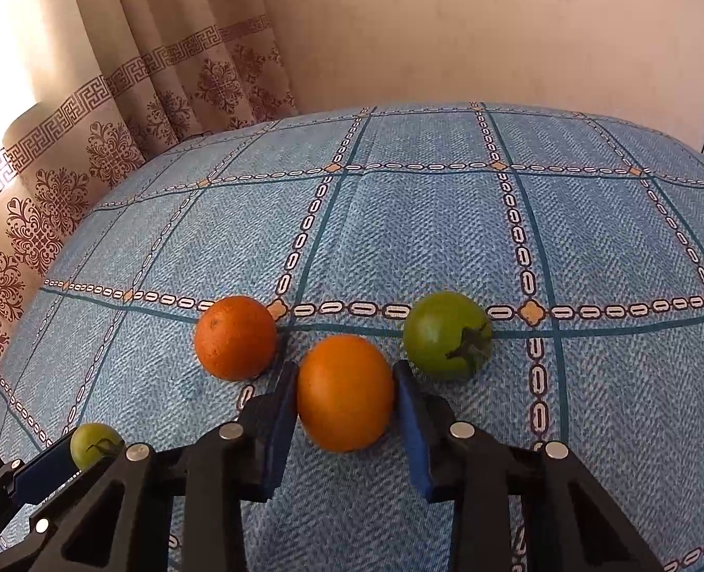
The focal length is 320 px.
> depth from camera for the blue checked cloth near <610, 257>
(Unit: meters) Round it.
Its depth is about 0.14 meters.
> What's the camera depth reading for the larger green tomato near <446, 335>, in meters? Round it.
Looks like 0.11 meters.
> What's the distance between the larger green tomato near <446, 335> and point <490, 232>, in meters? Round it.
My estimate is 0.09 meters.
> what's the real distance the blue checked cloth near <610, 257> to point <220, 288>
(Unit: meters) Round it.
Roughly 0.23 meters.
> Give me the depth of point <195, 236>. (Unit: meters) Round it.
Estimated at 0.22 meters.
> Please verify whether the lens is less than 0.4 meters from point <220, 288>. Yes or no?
Yes
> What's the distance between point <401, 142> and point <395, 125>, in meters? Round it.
Looks like 0.05 meters.
